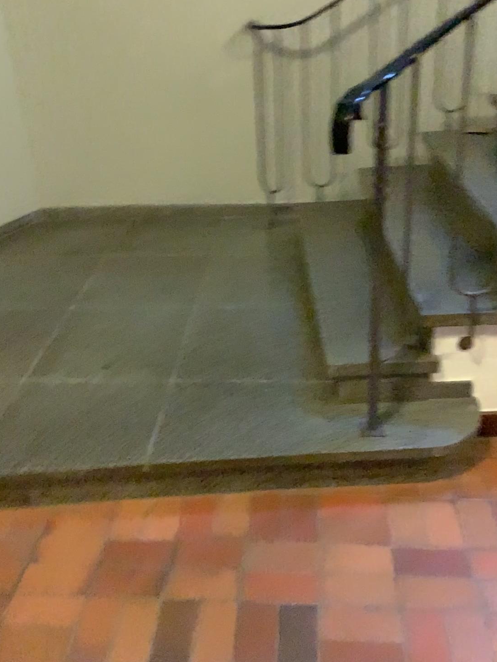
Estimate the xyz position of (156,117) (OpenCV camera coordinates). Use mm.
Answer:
(-502, -1160, 3882)

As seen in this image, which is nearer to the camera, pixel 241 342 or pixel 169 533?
pixel 169 533

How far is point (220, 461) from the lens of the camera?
226 centimetres

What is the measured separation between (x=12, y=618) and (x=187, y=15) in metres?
2.91

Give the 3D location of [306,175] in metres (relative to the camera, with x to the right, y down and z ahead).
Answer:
(0.32, -0.86, 3.97)

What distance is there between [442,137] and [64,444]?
7.86ft

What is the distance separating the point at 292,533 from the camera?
2.13 meters

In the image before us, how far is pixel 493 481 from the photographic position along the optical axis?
2273 millimetres

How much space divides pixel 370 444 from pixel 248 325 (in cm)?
86

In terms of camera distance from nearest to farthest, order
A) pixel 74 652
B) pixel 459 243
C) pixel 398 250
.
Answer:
pixel 74 652, pixel 398 250, pixel 459 243

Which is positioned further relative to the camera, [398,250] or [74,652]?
[398,250]

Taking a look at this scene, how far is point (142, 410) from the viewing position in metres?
2.45

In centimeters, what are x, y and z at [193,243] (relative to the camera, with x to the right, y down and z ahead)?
(-28, -45, 371)

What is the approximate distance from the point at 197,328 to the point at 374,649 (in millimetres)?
1454

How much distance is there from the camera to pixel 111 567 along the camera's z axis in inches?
81.1

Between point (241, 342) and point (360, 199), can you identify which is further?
point (360, 199)

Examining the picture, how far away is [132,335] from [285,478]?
940mm

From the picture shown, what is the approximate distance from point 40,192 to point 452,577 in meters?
3.12

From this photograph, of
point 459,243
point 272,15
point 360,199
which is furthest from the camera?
point 360,199

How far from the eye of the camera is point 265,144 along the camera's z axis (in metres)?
3.90

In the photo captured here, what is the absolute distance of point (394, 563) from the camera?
201 cm

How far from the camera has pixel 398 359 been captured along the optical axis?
234cm

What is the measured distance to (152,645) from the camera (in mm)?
1827
